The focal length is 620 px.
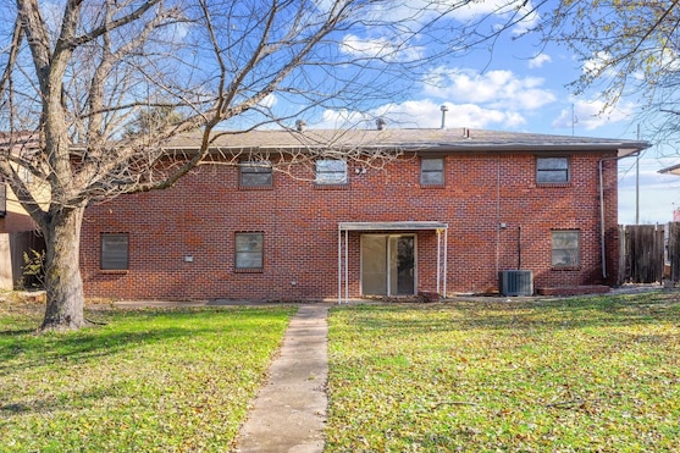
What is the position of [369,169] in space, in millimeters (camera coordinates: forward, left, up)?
(18138, -856, 1680)

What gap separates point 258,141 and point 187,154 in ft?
7.00

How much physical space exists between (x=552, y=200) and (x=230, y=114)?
11.6 metres

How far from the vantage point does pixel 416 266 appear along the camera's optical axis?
1814 centimetres

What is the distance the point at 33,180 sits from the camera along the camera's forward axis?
11.8m

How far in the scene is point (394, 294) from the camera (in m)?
18.3

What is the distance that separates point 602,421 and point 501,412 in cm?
86

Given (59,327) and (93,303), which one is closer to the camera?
(59,327)

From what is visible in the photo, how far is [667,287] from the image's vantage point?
17.5 meters

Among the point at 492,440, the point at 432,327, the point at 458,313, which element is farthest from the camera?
the point at 458,313

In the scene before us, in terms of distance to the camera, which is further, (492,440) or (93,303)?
(93,303)

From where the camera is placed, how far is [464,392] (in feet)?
21.6

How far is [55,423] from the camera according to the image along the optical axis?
558 cm

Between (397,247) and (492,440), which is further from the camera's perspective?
(397,247)

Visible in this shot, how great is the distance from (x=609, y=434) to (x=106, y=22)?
961 centimetres

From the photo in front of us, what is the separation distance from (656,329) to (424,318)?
14.0 feet

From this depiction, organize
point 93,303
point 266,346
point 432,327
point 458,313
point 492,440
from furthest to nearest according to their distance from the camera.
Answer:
point 93,303 → point 458,313 → point 432,327 → point 266,346 → point 492,440

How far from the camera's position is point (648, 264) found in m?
18.3

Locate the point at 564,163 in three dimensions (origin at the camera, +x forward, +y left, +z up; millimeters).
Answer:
(18133, -6530, 1848)

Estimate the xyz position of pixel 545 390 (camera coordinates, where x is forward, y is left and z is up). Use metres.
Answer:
(6.62, -2.17, -1.73)

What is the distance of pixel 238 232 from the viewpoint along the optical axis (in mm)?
17874

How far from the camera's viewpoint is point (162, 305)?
16.4 m

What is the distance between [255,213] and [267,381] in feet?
35.2
